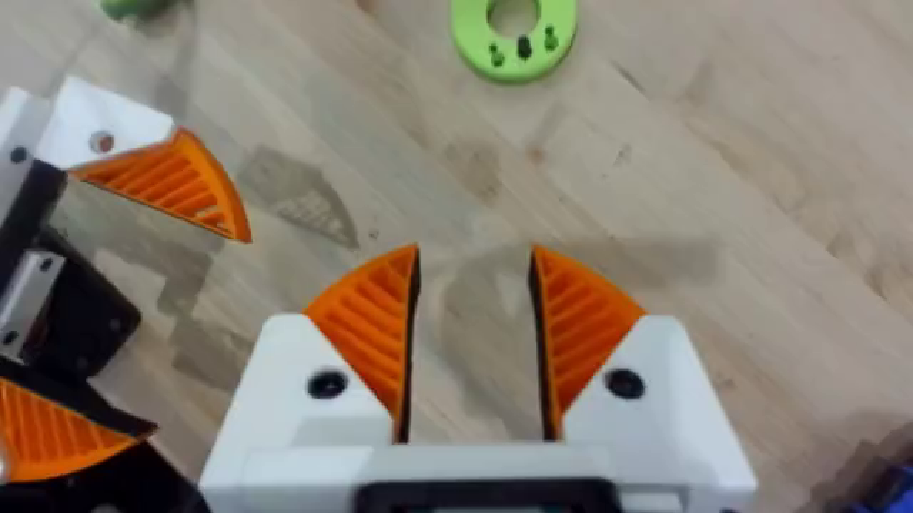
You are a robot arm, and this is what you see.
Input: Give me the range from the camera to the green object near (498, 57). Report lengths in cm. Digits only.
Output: 36.9
